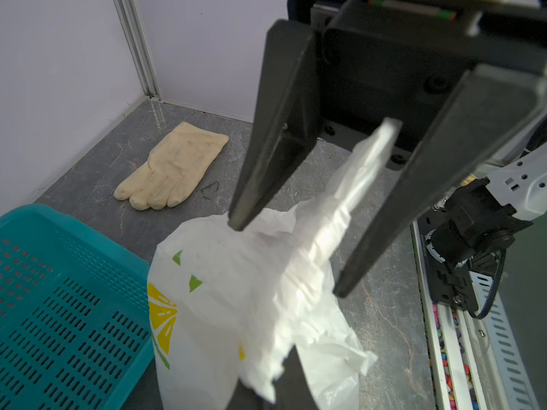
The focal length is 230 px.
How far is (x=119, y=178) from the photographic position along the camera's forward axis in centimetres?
46.5

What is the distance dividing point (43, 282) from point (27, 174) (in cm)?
22.6

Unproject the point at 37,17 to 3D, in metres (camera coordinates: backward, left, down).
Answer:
(-0.385, 0.412, -0.305)

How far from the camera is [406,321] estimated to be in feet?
1.198

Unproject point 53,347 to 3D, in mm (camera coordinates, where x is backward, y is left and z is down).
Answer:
(-294, 287, 174)

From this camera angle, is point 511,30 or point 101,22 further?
point 101,22

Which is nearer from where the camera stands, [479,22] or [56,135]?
[479,22]

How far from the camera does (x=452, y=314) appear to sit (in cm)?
38.4

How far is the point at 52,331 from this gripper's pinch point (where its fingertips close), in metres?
0.377

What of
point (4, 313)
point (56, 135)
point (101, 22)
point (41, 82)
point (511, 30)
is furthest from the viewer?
point (101, 22)

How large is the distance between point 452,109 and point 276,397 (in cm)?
8.9

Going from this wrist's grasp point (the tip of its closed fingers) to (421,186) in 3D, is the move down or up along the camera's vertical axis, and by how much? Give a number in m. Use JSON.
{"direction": "up", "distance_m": 0.055}

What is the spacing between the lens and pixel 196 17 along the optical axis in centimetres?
52.8

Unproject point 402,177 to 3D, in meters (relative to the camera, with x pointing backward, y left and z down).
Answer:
(-0.072, -0.039, -0.008)

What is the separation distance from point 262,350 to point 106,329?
0.356 meters

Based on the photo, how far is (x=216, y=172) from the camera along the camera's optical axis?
0.503 meters

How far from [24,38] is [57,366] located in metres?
0.487

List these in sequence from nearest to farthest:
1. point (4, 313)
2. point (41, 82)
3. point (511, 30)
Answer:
point (511, 30)
point (4, 313)
point (41, 82)

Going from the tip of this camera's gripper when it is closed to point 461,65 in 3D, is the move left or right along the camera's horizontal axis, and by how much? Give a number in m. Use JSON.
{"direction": "right", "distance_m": 0.061}

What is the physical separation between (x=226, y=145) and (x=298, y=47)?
19.32 inches

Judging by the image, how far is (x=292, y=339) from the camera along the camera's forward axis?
0.231ft

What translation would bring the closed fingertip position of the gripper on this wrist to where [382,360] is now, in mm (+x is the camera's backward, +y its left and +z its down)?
(-236, -155, 154)

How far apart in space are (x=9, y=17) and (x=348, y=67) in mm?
566

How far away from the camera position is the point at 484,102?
65 mm

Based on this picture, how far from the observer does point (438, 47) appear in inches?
2.86

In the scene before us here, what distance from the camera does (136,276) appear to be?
0.856 ft

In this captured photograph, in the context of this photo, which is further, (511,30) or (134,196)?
(134,196)
